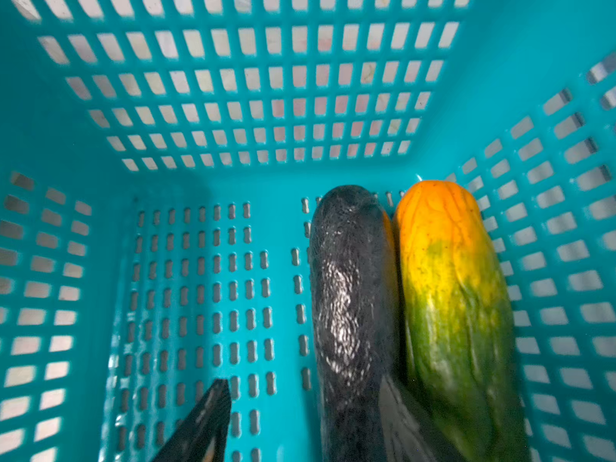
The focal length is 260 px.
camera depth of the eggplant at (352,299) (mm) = 110
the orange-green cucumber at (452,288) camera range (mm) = 104
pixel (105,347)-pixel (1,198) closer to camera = pixel (1,198)
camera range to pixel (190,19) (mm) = 99
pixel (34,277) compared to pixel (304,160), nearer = pixel (34,277)
